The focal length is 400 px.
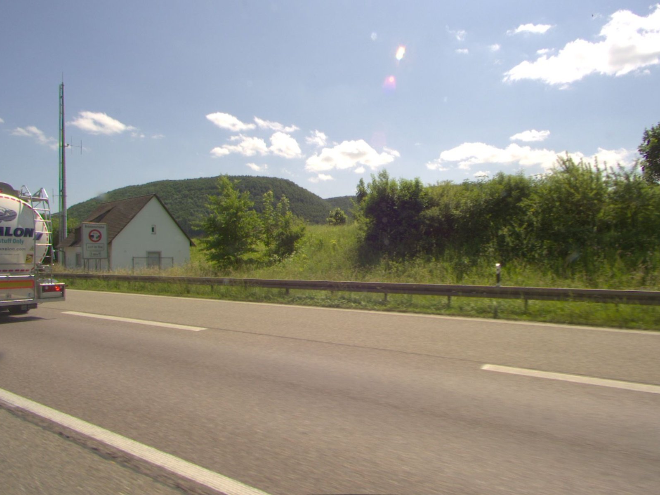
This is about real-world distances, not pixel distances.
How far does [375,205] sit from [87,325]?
41.7 feet

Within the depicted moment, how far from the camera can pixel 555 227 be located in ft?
50.4

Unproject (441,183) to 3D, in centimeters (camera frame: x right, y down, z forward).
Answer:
(522, -286, 1867)

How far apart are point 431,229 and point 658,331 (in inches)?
393

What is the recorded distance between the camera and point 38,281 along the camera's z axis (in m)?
10.4

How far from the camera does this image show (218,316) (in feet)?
36.3

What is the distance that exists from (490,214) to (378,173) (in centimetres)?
548

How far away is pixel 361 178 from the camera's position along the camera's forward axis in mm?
33749

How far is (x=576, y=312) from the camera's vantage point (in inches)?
360

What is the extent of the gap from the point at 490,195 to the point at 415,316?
7.94 metres

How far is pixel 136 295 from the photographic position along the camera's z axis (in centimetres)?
1723

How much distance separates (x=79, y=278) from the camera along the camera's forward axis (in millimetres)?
22979

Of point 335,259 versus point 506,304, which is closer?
point 506,304

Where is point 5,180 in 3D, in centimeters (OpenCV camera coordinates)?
(-802, -160, 1049)

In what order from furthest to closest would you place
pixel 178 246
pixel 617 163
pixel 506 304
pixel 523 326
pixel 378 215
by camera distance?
pixel 178 246
pixel 378 215
pixel 617 163
pixel 506 304
pixel 523 326

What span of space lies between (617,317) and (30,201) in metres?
14.4

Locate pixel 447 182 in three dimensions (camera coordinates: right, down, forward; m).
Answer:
(5.46, -2.91, 18.58)

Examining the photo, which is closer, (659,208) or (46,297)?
(46,297)

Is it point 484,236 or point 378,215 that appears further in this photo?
point 378,215

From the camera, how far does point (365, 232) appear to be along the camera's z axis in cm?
2037

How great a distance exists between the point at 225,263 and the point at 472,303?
1787 centimetres

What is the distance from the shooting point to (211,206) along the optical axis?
24.4 metres

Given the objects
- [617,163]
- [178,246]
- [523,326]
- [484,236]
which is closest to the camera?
[523,326]
